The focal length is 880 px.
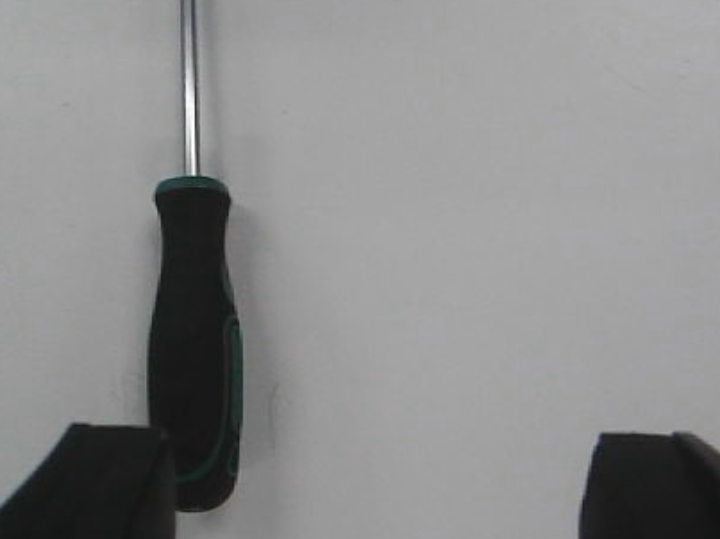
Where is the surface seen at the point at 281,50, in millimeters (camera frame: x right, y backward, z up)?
(-30, -334, 83)

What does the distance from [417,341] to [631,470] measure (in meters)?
0.207

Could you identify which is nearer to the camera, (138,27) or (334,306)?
(334,306)

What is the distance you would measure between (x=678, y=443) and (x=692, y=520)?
0.014 metres

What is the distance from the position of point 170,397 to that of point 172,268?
0.149ft

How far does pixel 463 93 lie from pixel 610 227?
0.072 meters

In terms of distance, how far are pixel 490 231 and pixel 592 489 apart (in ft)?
0.691

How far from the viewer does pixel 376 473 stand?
303 mm

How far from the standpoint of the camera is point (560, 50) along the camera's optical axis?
0.325m

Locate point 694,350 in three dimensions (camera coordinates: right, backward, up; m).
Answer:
(0.114, -0.301, -0.028)

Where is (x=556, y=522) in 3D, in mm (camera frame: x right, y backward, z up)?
(66, -296, -84)

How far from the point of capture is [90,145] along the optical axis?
0.333 metres

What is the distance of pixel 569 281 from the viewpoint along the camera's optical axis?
309 mm

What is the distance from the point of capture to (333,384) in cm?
31.0

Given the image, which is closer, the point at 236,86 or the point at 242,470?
the point at 242,470

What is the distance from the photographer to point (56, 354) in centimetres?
32.0

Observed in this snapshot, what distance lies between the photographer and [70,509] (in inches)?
3.67

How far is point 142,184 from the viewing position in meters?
0.329

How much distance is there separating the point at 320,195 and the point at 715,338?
5.78 inches

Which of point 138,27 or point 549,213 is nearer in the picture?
point 549,213

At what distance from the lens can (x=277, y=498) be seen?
1.000ft
